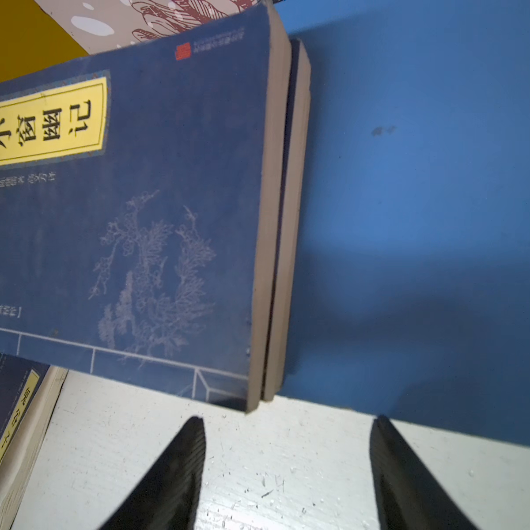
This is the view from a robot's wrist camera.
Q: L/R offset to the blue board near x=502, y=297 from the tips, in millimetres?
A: 72 millimetres to the right, more or less.
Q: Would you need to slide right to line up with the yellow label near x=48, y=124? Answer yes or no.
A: No.
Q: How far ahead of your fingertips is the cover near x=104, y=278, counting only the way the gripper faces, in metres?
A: Roughly 0.043 metres ahead of the tips.
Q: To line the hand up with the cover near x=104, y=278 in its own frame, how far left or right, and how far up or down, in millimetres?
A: In gripper coordinates, pointing the fingers straight at the cover near x=104, y=278 calls for a shift of 72 millimetres to the left and 27 millimetres up.
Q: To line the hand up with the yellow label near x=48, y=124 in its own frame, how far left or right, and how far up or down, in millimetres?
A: Move the gripper 110 millimetres to the left and 78 millimetres up.
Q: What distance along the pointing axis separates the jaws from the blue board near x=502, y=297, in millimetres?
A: 19 millimetres in the pointing direction.
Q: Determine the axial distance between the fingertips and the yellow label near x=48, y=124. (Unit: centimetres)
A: 9.1 centimetres forward.
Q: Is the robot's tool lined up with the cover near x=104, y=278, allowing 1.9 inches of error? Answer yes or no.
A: No.
